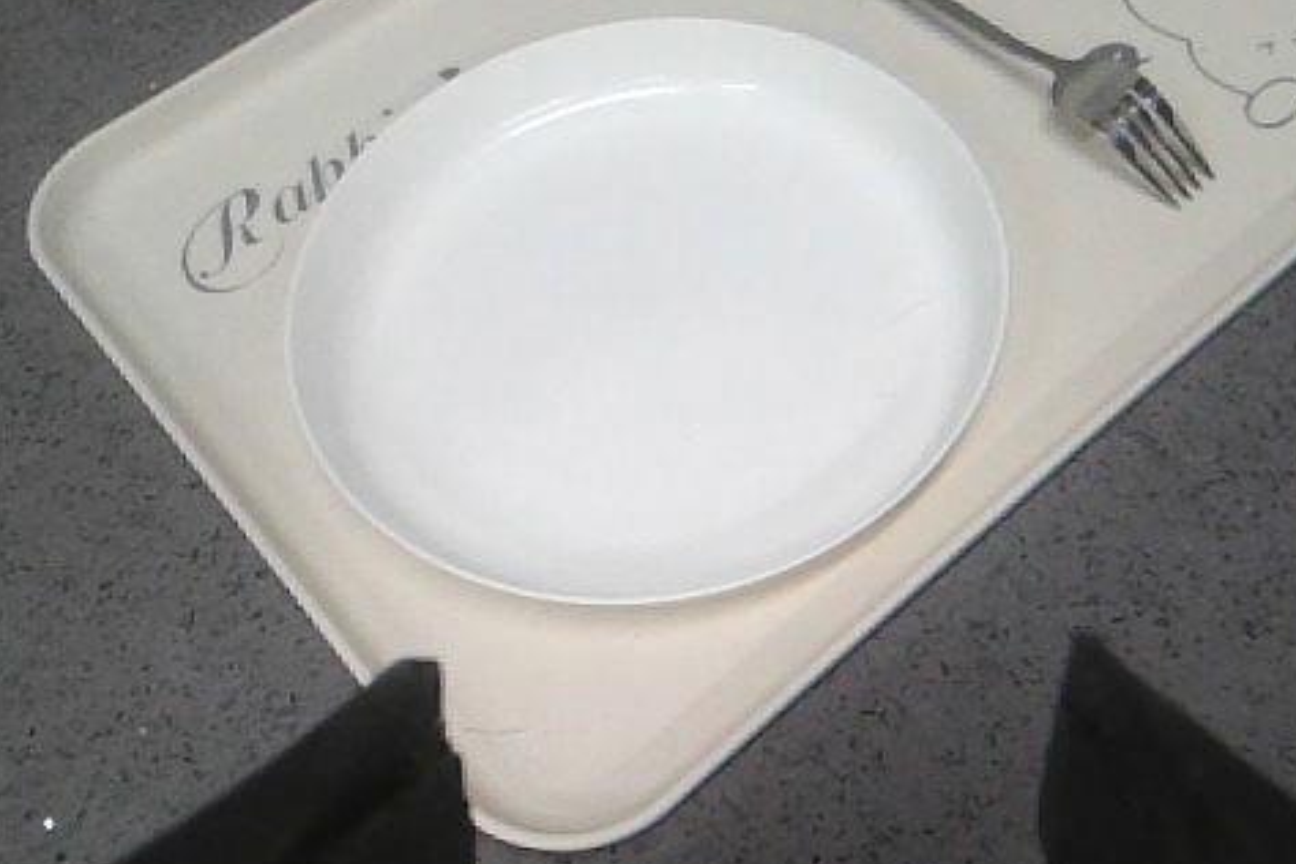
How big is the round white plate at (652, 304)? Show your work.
Physical size ≈ 18.3 cm
Edges: (291, 311), (1004, 311)
Size in the image = 1004 − 291 = 713 px
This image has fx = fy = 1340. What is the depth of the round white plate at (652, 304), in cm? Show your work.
Depth = focal length × physical size / size in the image = 1340 × 18.3 / 713 = 34.4 cm
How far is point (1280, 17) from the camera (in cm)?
39.5
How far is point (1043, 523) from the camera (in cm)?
31.9
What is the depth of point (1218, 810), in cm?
8.7
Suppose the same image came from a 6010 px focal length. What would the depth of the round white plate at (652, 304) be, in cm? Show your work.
Depth = focal length × physical size / size in the image = 6010 × 18.3 / 713 = 154.3 cm
